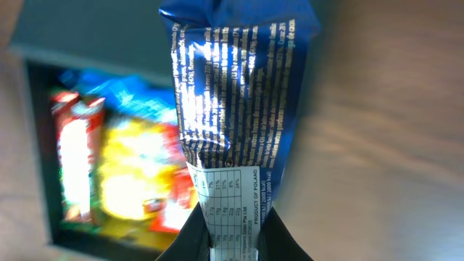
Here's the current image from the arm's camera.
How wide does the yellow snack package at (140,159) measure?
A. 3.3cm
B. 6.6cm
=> B
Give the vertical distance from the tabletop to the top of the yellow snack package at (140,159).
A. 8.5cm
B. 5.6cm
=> B
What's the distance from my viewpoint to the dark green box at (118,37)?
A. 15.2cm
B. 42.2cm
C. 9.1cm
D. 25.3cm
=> A
